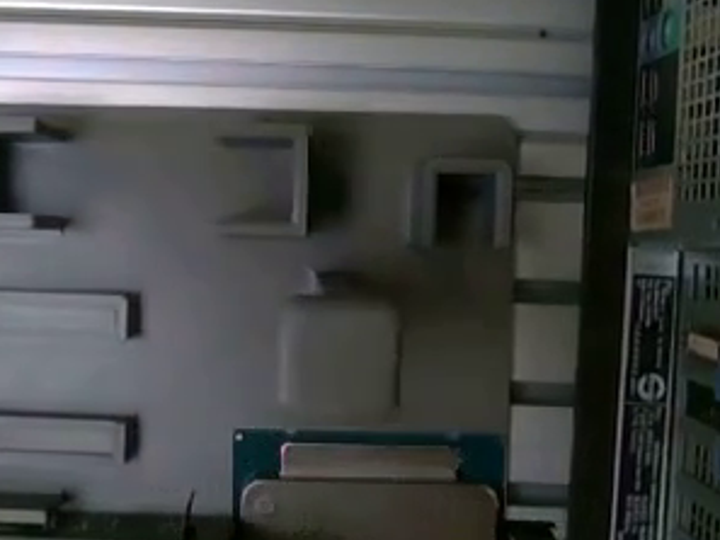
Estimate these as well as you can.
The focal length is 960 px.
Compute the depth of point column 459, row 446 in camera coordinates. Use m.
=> 0.165 meters
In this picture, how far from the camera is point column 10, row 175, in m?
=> 0.356 meters
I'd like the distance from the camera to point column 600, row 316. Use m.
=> 0.360 meters
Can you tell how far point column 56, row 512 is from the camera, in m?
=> 0.354 meters
